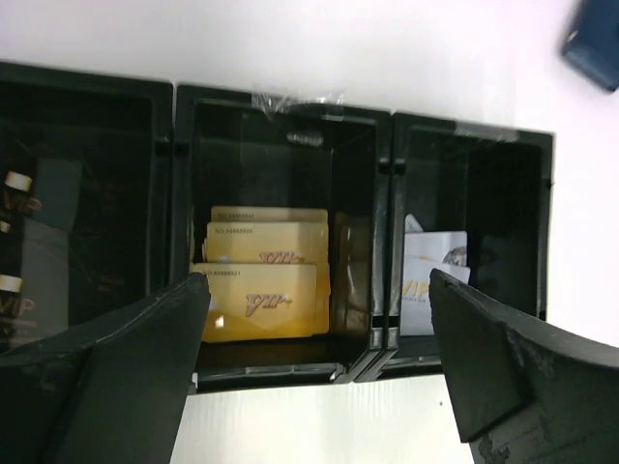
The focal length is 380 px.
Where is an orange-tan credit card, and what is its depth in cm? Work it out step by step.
Pixel: (258, 300)
Edge pixels: (254, 264), (254, 338)
Apparent size = 338 − 264 = 74 px
Real size ≈ 5.2 cm
Distance from the camera = focal length × real size / apparent size = 380 × 5.2 / 74 = 26.7 cm
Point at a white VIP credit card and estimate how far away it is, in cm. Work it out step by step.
Pixel: (441, 246)
Edge pixels: (435, 232), (435, 261)
Apparent size = 261 − 232 = 29 px
Real size ≈ 2.4 cm
Distance from the camera = focal length × real size / apparent size = 380 × 2.4 / 29 = 31.4 cm
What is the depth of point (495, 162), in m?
0.289
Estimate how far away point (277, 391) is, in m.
0.283
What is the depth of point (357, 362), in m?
0.237
